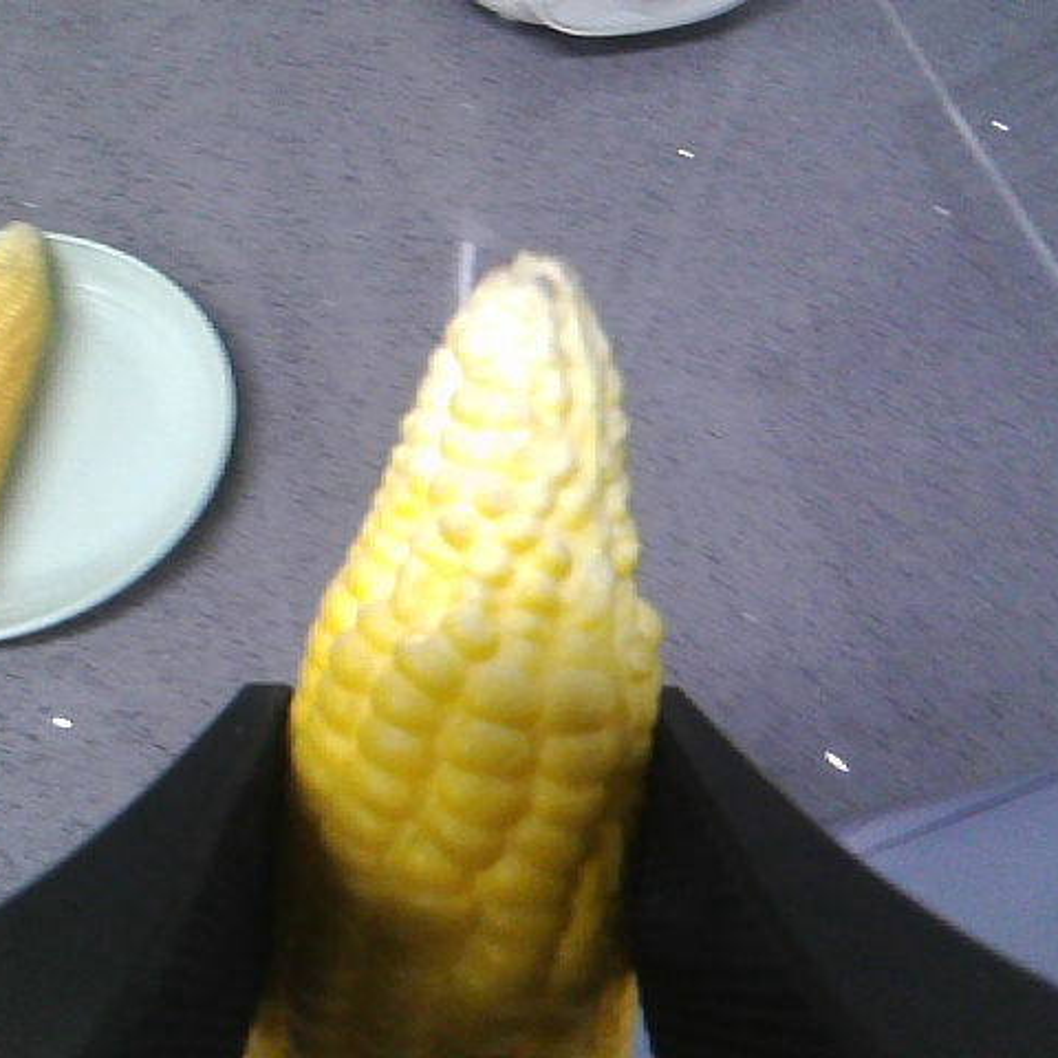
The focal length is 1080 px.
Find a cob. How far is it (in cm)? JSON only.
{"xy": [472, 717], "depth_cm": 9.4}
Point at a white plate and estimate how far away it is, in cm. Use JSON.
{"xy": [124, 450], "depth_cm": 45.5}
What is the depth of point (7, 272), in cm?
45.8
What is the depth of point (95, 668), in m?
0.417
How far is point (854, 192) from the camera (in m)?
0.561
